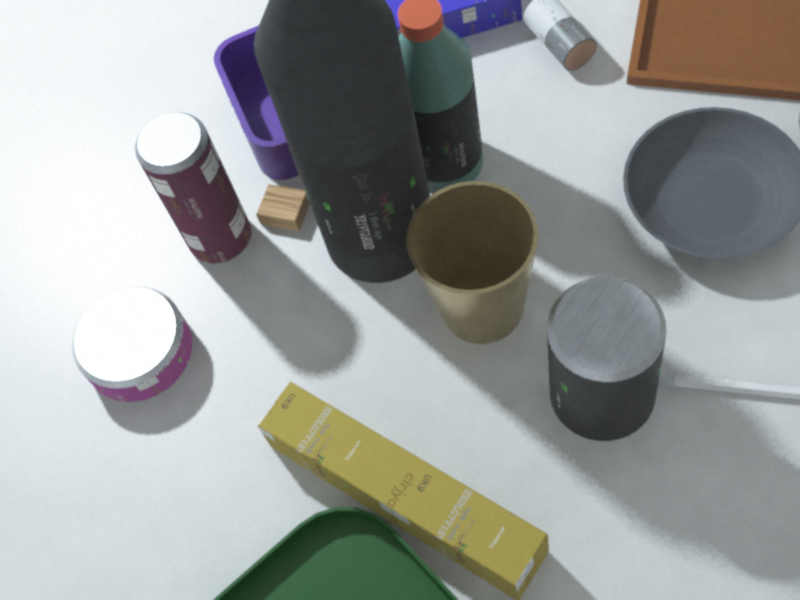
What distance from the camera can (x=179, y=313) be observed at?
2.775 ft

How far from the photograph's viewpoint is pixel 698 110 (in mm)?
873

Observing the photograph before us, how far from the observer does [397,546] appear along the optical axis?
76.9cm

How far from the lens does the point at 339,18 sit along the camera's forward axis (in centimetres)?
64.8

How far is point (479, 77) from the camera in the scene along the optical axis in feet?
3.127

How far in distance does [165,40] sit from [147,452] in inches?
15.56

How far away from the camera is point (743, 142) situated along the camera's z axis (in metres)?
0.873

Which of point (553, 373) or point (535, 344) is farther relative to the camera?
point (535, 344)

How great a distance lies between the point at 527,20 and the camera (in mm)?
950

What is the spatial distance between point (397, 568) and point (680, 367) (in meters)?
0.245

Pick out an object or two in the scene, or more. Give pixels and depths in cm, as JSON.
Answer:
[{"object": "box", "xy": [406, 490], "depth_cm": 74.5}, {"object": "block", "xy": [283, 207], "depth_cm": 89.7}]

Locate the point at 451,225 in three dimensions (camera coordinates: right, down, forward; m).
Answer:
(0.037, -0.053, 0.810)

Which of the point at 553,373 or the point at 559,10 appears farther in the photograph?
the point at 559,10

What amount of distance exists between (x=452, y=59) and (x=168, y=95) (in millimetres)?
312

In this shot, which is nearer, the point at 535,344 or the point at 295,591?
the point at 295,591

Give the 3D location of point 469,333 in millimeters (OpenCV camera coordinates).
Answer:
(50, 24, 817)

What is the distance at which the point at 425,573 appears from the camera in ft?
2.485

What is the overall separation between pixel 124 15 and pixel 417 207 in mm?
400
